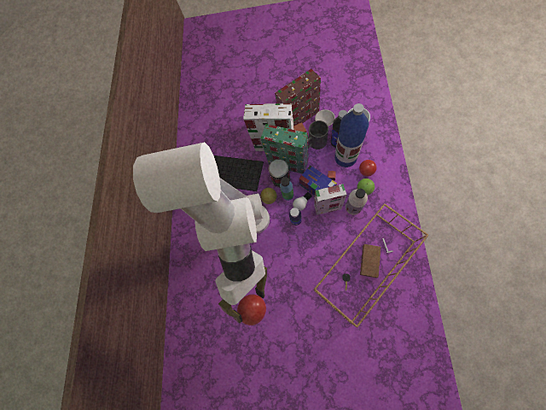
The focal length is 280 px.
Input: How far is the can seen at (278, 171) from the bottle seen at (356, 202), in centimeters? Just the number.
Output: 29.2
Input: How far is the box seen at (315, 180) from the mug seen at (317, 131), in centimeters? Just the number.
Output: 24.1
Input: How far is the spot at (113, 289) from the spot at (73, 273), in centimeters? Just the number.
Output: 134.8
